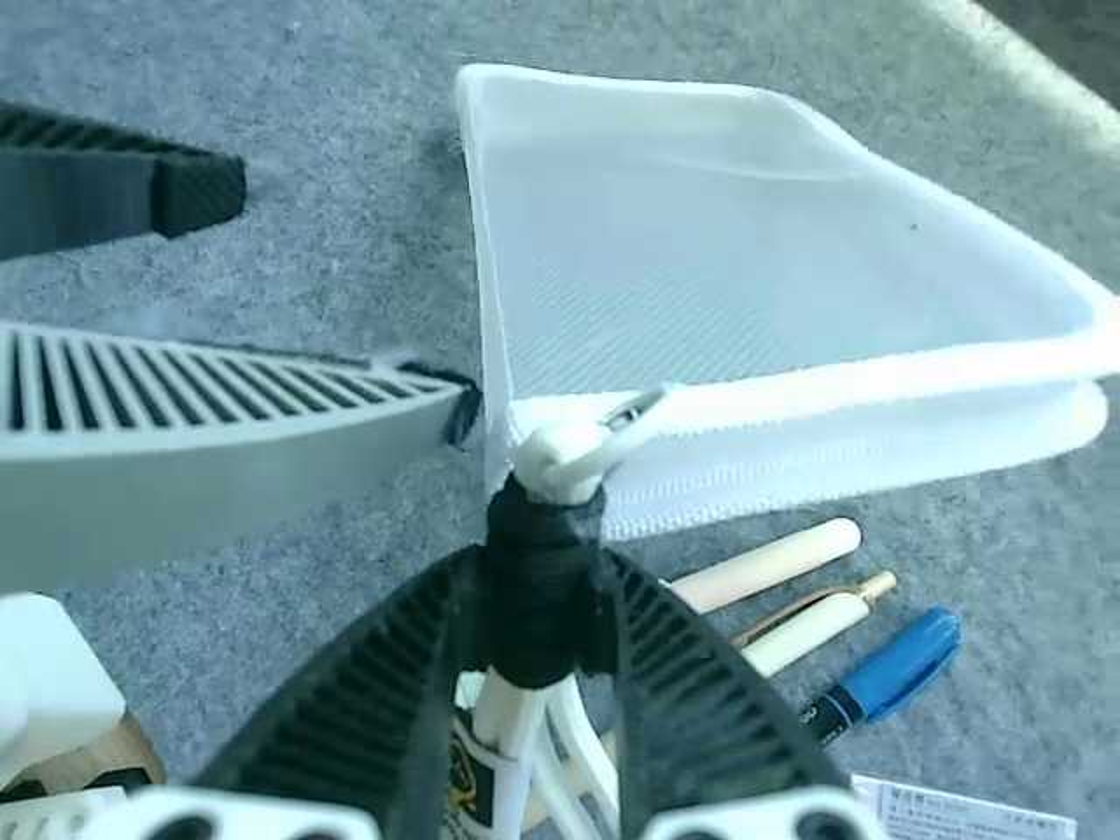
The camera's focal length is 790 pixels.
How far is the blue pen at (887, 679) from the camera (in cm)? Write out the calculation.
Physical span ≈ 1.7 cm
Edge pixels: (868, 654), (905, 701)
Span in the image = √((905 − 868)² + (701 − 654)²) = 60 px
Depth = focal length × physical span ÷ span in the image = 790 × 1.7 ÷ 60 = 22.4 cm
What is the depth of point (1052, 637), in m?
0.240
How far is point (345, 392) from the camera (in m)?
0.102
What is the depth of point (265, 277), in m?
0.281
